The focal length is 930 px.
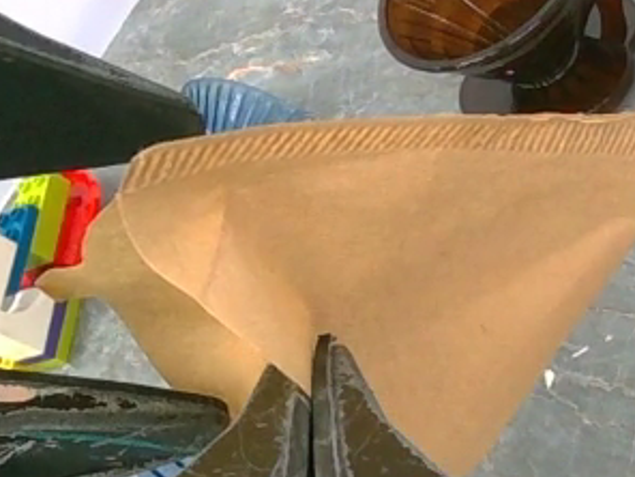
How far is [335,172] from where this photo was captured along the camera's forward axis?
0.15 m

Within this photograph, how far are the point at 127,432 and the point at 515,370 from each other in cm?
6.8

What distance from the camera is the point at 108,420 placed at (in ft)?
0.50

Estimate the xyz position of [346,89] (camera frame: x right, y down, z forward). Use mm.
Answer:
(18, -90, 565)

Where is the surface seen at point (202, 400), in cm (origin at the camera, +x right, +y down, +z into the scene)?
(-2.0, 2.8, 16.3)

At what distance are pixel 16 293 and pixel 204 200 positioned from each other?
0.49 meters

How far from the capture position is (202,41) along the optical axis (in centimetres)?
68.6

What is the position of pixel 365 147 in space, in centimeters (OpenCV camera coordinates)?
(0.8, -1.4, 14.6)

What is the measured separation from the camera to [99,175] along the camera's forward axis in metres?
0.68

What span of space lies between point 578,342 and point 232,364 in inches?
10.68

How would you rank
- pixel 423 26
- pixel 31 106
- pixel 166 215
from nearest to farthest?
pixel 166 215
pixel 31 106
pixel 423 26

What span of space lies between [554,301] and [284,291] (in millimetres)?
47

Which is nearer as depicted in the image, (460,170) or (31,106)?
(460,170)

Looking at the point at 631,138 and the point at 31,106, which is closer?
the point at 631,138

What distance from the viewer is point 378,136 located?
0.14 meters

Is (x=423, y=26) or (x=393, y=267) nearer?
(x=393, y=267)

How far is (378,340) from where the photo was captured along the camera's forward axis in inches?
6.02

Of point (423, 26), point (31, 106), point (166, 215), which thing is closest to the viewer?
point (166, 215)

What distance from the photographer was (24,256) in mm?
609

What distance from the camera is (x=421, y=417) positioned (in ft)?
0.52

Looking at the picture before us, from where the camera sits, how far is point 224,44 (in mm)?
670

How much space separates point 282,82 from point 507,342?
46.6cm

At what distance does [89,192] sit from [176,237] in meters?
0.51
